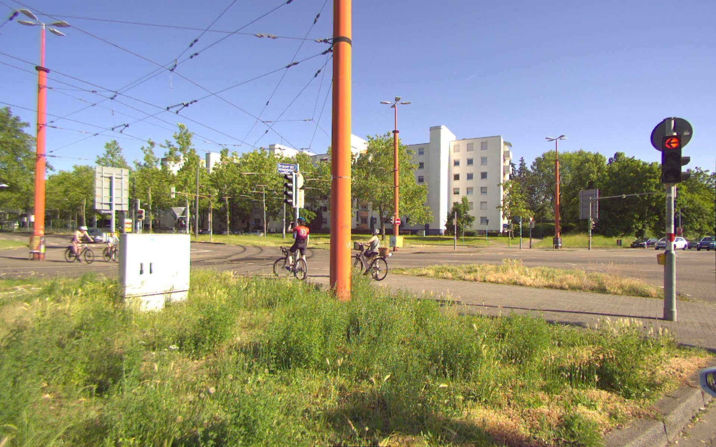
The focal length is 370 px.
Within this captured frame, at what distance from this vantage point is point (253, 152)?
62.7 meters

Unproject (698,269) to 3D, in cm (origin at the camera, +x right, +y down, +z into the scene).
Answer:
(1316, 163, 1431)

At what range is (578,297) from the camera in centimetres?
838

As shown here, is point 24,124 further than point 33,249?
Yes

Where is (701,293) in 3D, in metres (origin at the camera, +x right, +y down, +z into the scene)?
(8.54, 1.63, 9.20)

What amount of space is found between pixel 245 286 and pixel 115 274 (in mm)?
2378

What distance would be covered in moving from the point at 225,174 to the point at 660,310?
194ft

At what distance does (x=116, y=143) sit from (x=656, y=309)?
65441 millimetres

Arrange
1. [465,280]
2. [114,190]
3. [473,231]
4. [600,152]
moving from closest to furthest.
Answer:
[465,280] < [114,190] < [473,231] < [600,152]

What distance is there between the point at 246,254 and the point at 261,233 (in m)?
31.8

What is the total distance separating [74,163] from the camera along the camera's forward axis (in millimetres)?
63363

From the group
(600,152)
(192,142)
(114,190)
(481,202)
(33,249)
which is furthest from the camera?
(600,152)

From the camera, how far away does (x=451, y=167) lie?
73475 mm

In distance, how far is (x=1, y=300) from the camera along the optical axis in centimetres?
733

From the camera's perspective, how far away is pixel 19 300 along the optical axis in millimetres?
7240

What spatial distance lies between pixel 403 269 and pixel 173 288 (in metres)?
8.31

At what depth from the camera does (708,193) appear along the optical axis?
66531 mm

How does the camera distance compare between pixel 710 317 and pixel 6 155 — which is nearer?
pixel 710 317

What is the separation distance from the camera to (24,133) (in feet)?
186

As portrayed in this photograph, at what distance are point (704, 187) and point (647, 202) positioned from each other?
1987 cm

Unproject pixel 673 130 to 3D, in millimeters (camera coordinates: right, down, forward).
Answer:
(5673, -1669, 6662)

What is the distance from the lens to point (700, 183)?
69.6 m

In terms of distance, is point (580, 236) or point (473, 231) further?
point (473, 231)
